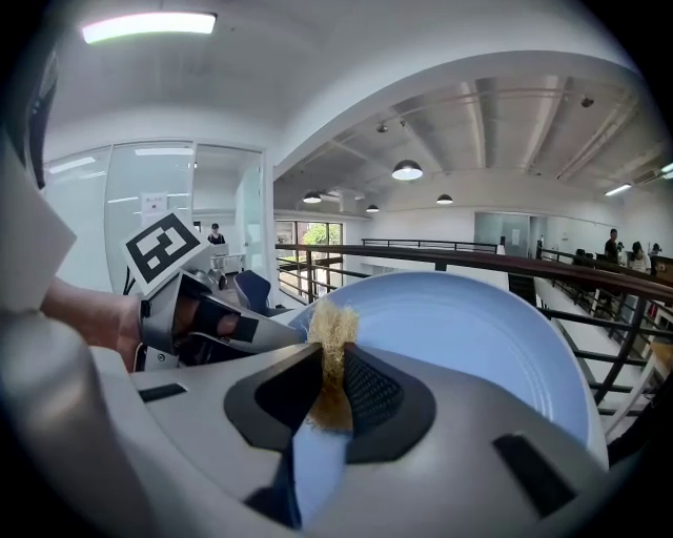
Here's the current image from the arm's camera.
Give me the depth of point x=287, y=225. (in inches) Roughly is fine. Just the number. 243
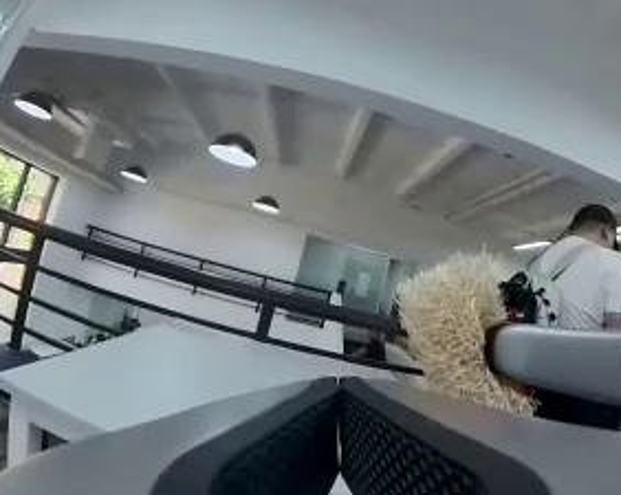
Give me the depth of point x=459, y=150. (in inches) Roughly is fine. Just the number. 188
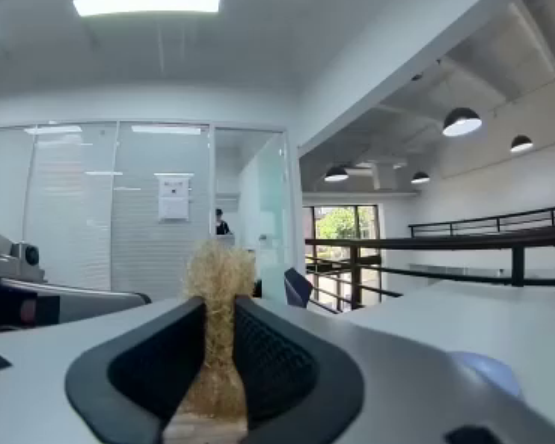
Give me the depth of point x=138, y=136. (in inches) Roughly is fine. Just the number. 87
